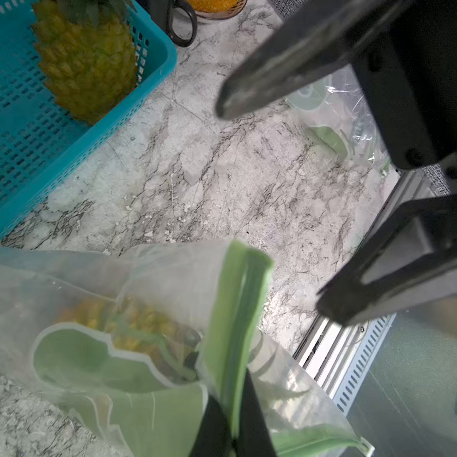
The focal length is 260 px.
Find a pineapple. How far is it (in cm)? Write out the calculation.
Position in the image: (84, 45)
Opposite edges: (39, 65), (135, 54)
Size in the image = sqrt((135 - 39)^2 + (65 - 54)^2) = 97 px
Actual size: about 10.6 cm
Distance from the camera = focal length * actual size / size in the image = 260 * 10.6 / 97 = 28.4 cm
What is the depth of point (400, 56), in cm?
9.1
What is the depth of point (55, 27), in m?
0.249
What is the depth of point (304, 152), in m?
0.523
